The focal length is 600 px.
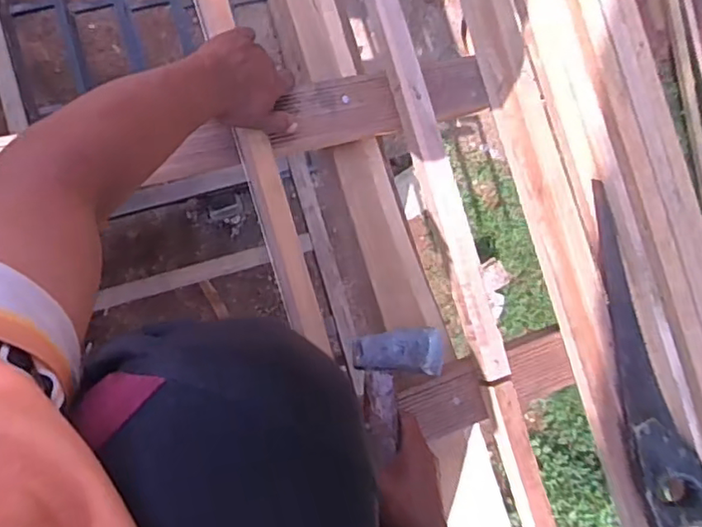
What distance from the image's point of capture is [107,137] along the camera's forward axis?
383 millimetres

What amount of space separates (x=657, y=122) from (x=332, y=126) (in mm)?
488

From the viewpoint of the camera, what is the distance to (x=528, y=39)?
32.37 inches

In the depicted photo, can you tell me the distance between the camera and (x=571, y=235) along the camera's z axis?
807mm

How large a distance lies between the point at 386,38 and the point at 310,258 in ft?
1.033

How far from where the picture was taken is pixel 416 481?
0.603 meters

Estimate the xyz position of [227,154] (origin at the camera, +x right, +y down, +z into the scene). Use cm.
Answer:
(-13.7, -12.1, 65.9)

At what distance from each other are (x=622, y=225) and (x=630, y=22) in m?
0.288

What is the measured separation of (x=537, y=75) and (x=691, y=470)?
55.6cm

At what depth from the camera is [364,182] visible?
2.555 feet

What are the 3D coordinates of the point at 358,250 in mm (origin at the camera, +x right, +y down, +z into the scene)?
(9, -17, 782)

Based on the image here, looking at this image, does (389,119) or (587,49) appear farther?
(587,49)

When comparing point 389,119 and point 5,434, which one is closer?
point 5,434

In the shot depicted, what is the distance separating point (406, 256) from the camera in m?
0.784

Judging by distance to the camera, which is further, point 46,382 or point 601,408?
point 601,408

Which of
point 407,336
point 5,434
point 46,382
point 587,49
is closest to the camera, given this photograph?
point 5,434

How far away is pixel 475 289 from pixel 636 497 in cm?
34.3

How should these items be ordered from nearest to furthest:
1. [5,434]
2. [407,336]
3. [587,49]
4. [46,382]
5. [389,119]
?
1. [5,434]
2. [46,382]
3. [407,336]
4. [389,119]
5. [587,49]

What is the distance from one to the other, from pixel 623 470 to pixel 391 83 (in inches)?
22.41

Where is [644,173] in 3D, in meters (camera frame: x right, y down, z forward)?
(0.401, -0.124, 0.851)

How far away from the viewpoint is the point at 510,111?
30.89 inches

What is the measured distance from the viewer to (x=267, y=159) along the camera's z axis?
2.109ft

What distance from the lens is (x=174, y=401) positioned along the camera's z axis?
0.191 metres
